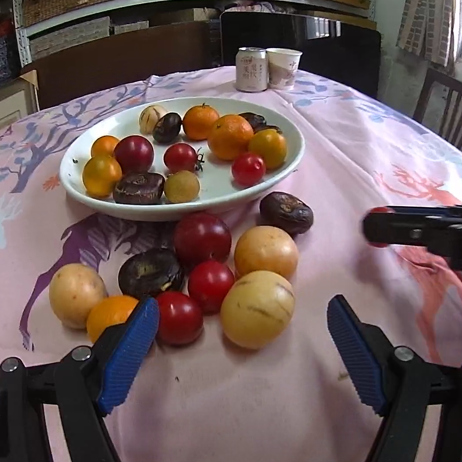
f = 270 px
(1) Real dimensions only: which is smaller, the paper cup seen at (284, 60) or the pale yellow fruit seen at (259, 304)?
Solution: The pale yellow fruit
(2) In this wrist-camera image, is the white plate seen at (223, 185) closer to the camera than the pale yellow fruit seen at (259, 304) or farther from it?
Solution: Farther
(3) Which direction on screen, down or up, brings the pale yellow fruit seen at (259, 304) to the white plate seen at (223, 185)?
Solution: Up
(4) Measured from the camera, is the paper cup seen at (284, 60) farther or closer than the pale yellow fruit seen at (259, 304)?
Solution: Farther
